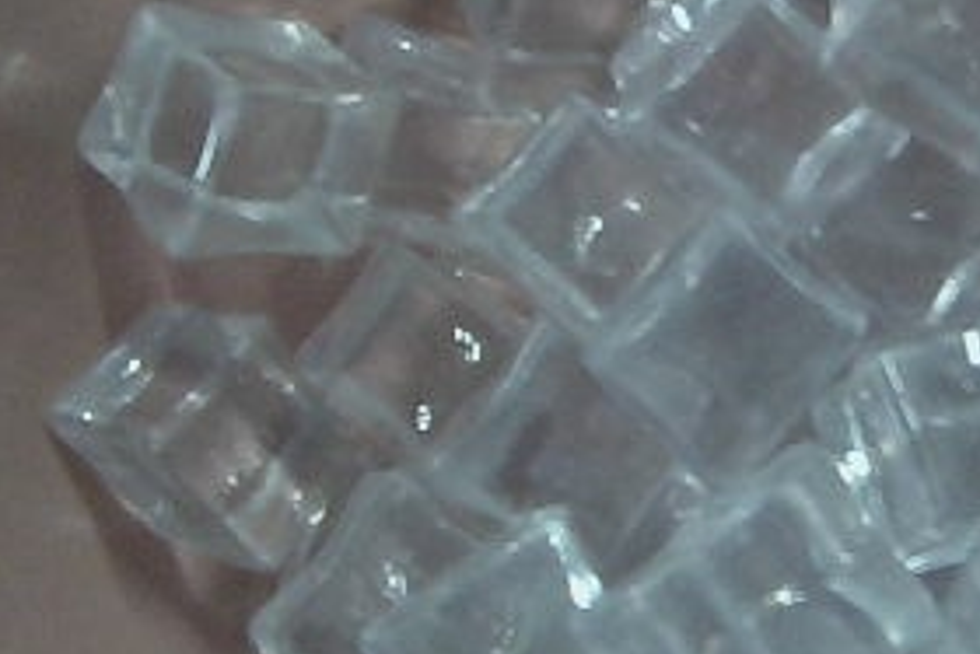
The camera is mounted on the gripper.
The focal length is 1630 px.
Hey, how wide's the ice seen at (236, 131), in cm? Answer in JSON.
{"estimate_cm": 2.9}
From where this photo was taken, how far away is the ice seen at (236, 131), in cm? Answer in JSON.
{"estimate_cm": 16.4}
